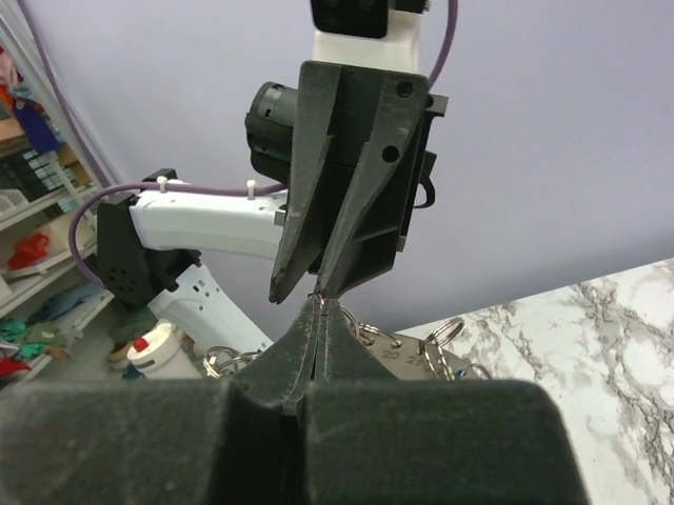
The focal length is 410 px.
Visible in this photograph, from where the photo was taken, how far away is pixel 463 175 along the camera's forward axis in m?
0.667

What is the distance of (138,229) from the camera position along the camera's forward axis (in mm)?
403

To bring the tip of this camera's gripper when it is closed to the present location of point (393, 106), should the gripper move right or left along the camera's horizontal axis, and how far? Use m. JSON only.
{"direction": "right", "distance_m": 0.032}

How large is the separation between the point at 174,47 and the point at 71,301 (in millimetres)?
2247

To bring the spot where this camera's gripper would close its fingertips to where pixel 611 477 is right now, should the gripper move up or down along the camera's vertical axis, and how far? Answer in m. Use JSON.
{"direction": "down", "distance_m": 0.211}

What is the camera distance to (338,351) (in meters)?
0.095

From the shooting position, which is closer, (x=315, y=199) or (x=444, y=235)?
(x=315, y=199)

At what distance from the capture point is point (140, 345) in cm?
75.1

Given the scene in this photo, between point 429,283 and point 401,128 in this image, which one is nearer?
point 401,128

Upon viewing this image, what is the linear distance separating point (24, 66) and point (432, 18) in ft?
2.035

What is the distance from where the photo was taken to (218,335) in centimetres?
47.4

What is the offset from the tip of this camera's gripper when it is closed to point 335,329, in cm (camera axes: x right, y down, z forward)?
(0.5, 0.1, -3.8)

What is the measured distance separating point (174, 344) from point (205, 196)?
0.464 m

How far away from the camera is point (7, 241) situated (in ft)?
7.349

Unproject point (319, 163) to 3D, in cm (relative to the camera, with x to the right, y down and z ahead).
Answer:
(-1.0, -4.3, 19.6)

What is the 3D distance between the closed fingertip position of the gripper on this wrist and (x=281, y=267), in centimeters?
3.1

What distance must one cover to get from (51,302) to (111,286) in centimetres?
243.5

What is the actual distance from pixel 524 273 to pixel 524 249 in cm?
4.6

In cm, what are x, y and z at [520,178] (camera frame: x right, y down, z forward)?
(29.0, -12.3, 66.0)

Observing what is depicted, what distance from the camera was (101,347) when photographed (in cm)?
272.2

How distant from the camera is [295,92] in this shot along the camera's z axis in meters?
0.310

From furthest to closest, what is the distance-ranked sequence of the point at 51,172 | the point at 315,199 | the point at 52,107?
the point at 51,172, the point at 52,107, the point at 315,199

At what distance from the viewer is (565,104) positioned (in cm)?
60.5

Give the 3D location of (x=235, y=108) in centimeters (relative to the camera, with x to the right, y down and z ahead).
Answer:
(-16.4, -22.9, 64.5)

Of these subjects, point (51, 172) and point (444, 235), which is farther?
point (51, 172)

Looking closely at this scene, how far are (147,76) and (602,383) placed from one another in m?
0.777

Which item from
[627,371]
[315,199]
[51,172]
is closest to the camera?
[315,199]
